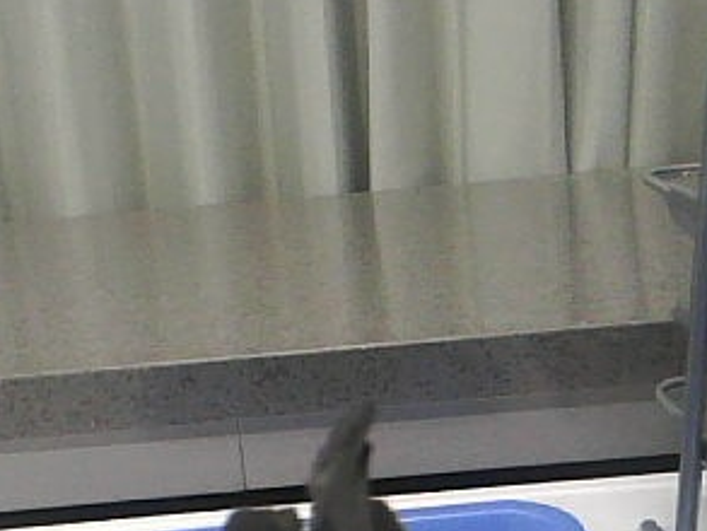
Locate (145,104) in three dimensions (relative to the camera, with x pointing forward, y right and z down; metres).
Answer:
(1.207, -0.212, -0.164)

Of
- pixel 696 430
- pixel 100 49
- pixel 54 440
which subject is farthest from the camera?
pixel 100 49

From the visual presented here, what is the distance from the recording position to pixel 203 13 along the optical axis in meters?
1.163

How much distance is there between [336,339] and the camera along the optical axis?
0.704m

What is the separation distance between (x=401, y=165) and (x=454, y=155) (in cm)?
5.6

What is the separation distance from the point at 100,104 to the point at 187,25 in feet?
0.393

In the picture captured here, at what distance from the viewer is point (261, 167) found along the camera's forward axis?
1.234 m

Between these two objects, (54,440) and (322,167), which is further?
(322,167)

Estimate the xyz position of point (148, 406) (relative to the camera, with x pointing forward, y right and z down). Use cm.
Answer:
(68.8, -12.1, 8.3)

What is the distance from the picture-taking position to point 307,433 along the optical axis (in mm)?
700

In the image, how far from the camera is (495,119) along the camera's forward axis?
1209mm

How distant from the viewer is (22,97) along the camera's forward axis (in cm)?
119.3

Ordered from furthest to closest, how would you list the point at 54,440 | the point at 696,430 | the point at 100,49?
the point at 100,49, the point at 54,440, the point at 696,430

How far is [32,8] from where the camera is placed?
1.157 meters

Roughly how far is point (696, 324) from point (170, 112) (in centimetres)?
77.2

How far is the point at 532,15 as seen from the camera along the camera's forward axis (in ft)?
3.889

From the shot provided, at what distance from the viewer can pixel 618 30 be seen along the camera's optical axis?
3.911 ft

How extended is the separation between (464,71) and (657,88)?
0.195 metres

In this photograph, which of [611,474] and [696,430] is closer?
[696,430]

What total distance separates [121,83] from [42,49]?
0.282 ft

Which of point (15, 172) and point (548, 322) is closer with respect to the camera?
point (548, 322)

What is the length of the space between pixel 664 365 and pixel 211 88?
2.049 ft

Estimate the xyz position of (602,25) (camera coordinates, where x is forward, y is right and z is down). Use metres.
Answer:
(1.190, 0.244, -0.236)
